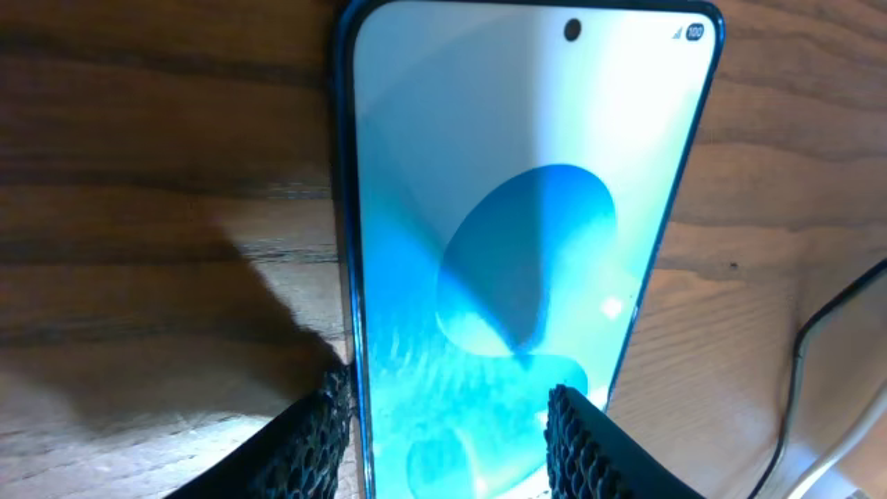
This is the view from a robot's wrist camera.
Is the phone to the gripper's left or to its right?
Answer: right
camera image wise should i go up or down to be aiming at the phone
Answer: up
